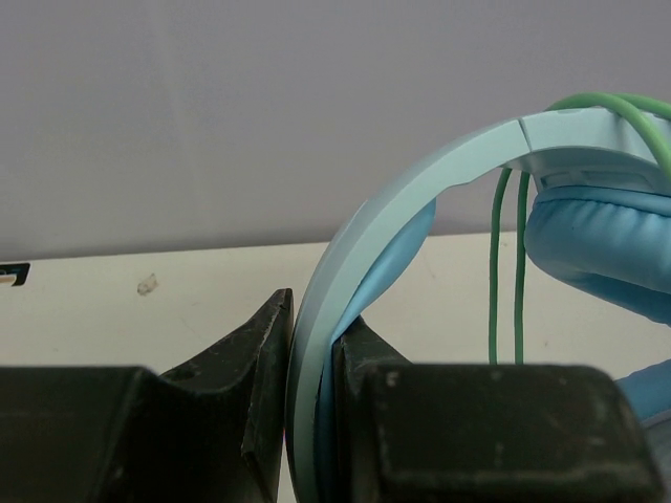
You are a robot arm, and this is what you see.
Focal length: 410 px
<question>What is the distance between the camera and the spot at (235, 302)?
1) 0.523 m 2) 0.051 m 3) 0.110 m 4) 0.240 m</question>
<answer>1)</answer>
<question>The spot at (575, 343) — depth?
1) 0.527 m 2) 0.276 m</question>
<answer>1)</answer>
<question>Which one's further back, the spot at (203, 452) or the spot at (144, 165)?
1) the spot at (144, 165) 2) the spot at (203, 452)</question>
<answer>1)</answer>
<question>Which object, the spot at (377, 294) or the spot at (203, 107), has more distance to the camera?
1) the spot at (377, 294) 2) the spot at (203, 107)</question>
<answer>2)</answer>
